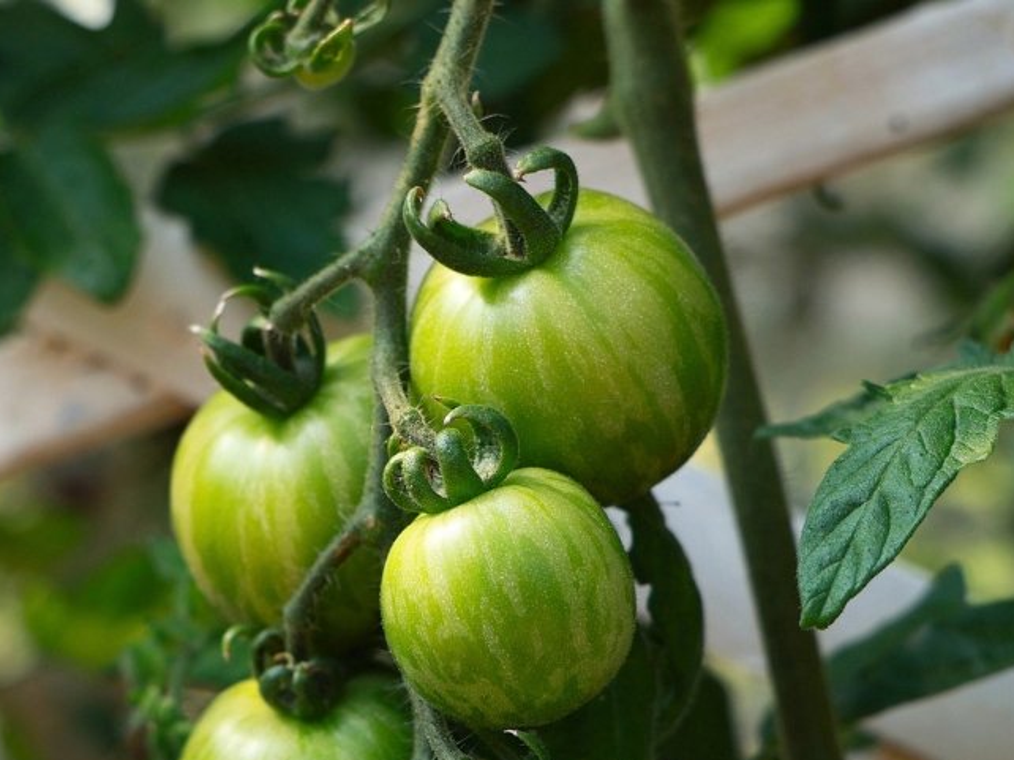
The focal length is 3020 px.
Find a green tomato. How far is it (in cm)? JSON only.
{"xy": [585, 349], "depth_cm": 51.6}
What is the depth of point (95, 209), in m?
0.793
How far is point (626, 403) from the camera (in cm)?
52.1
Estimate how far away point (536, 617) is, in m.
0.494
